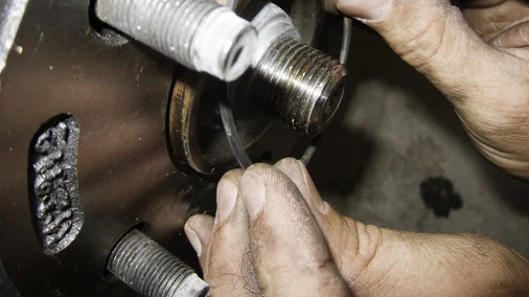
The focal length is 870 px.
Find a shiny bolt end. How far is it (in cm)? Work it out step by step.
Location: (299, 86)
Opposite edges: (267, 53), (332, 118)
Span in the image = √((332 - 267)² + (118 - 53)²) = 92 px
True span ≈ 2.7 cm
Depth = focal length × true span / span in the image = 870 × 2.7 / 92 = 25.5 cm
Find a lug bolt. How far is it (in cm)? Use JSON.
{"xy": [177, 21], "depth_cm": 19.6}
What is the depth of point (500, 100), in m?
0.271
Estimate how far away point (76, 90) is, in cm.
20.8
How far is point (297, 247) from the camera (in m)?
0.238
